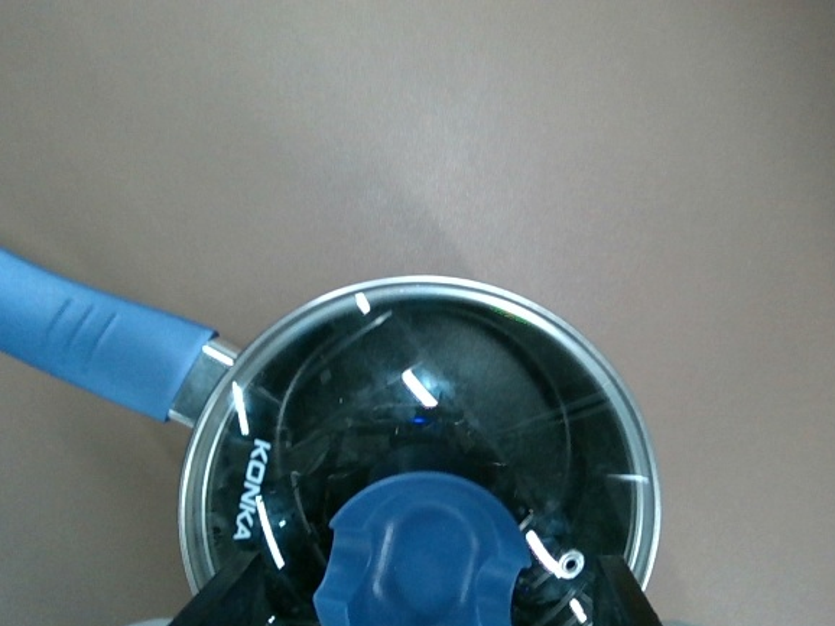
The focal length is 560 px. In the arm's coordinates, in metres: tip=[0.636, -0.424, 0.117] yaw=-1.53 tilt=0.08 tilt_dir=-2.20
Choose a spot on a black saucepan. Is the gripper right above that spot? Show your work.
Black saucepan: pixel (418, 476)
Where the gripper would land: (431, 565)
Offset right in the image ≈ -0.003 m
Offset up in the image ≈ 0.026 m
Image right, in the arm's axes = (cos(yaw), sin(yaw)) = (cos(-1.53), sin(-1.53)) = (0.041, -0.999)
Image up, in the arm's axes = (-sin(yaw), cos(yaw)) = (0.999, 0.041)
Move = offset right · image right + offset up · image up = -0.003 · (0.041, -0.999) + 0.026 · (0.999, 0.041) = (0.026, 0.004) m
Goal = tip + move = (0.636, -0.424) + (0.026, 0.004) = (0.662, -0.420) m
Length of the move = √(0.026² + 0.004²) = 0.026 m
Lined up (within 0.02 m)? 0.026 ≥ 0.02, so no
